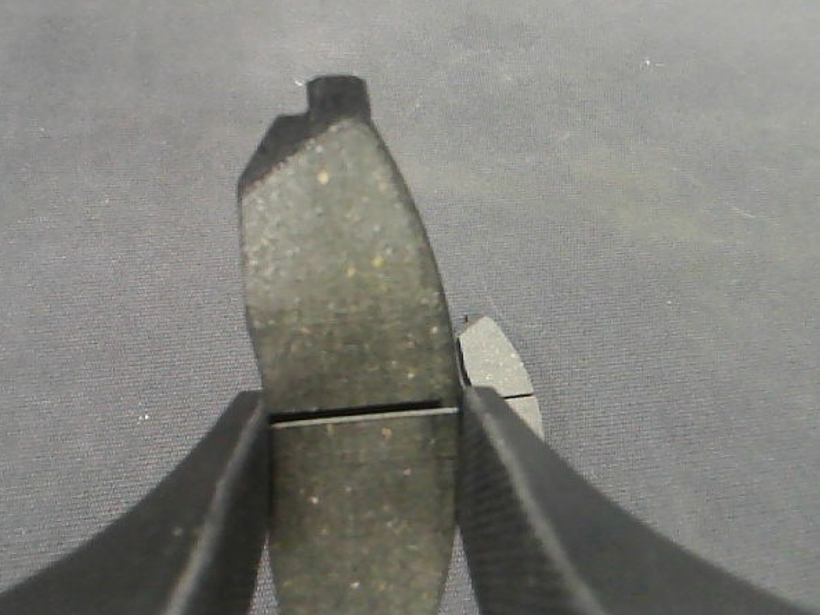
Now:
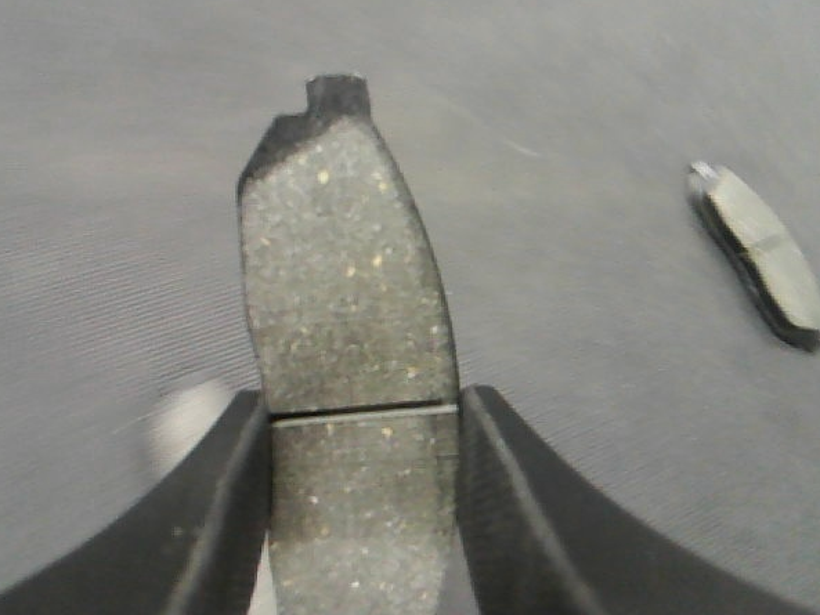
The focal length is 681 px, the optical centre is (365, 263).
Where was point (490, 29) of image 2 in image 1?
[734, 127]
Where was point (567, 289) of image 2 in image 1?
[795, 321]
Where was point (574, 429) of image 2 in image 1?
[795, 426]
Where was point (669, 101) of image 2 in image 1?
out of view
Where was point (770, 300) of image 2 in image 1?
out of view
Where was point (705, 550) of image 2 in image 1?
out of view
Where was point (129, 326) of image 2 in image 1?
[447, 274]
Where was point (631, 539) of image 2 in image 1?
on the gripper
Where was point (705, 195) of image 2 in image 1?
out of view
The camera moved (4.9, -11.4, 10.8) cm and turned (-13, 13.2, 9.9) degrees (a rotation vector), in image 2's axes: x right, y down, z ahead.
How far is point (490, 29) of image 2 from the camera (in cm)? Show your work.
Same point in image 1: (734, 127)
Lens distortion: small
Without the rotation = (734, 127) rotated by (13, -13.2, -9.9) degrees = (531, -73)
Disparity in y = -73 - 29 = -102 px
Pixels from centre = -73 - 263 = -336 px
Depth = (focal length * move down - pixels from centre * move ahead) / disparity = (681 * (-11.4) - (-336) * 10.8) / (-102) = (-7763.4 - (-3628.8)) / (-102) = -4134.6 / (-102) = 40.5 cm
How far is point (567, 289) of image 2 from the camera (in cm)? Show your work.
Same point in image 1: (795, 321)
Lens distortion: small
Without the rotation = (795, 321) rotated by (13, -13.2, -9.9) degrees = (596, 112)
Disparity in y = 112 - 289 = -177 px
Pixels from centre = 112 - 263 = -151 px
Depth = (focal length * move down - pixels from centre * move ahead) / disparity = (681 * (-11.4) - (-151) * 10.8) / (-177) = (-7763.4 - (-1630.8)) / (-177) = -6132.6 / (-177) = 34.6 cm
